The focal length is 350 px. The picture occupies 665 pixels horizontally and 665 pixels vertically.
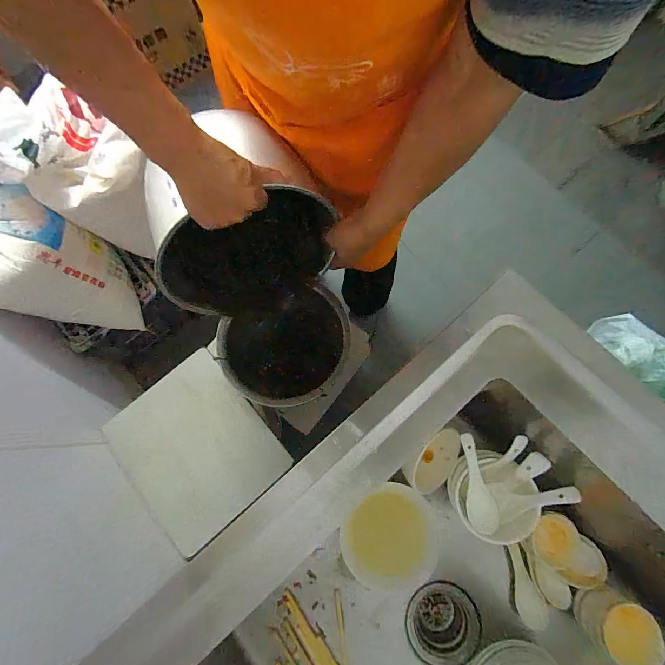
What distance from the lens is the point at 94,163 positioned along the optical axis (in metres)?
0.672

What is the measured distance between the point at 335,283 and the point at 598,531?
817 millimetres

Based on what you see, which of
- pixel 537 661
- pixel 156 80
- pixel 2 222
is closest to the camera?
pixel 156 80

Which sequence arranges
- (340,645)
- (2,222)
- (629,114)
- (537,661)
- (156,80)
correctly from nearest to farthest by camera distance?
(156,80) < (537,661) < (340,645) < (2,222) < (629,114)

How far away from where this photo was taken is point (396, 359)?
1134mm

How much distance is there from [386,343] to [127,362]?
0.794 metres

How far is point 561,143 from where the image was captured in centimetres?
126.4

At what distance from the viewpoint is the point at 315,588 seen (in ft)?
1.780

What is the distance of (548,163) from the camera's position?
1.291m

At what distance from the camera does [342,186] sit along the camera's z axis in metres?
0.500

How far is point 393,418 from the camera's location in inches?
14.81

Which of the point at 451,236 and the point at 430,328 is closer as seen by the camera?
the point at 430,328

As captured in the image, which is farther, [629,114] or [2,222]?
[629,114]

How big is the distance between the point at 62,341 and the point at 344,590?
34.28 inches

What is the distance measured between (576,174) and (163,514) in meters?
1.608

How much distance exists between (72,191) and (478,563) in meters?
1.013

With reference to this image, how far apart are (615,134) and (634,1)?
128.4 centimetres

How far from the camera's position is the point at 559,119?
1257 millimetres

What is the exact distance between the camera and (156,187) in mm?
495

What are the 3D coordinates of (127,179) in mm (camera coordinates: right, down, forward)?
(-425, -318, 718)

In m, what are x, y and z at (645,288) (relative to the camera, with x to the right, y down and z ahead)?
(0.964, -0.136, 1.064)

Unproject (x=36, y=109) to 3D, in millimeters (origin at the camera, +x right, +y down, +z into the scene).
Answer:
(-616, -464, 720)

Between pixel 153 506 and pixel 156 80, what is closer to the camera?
pixel 156 80
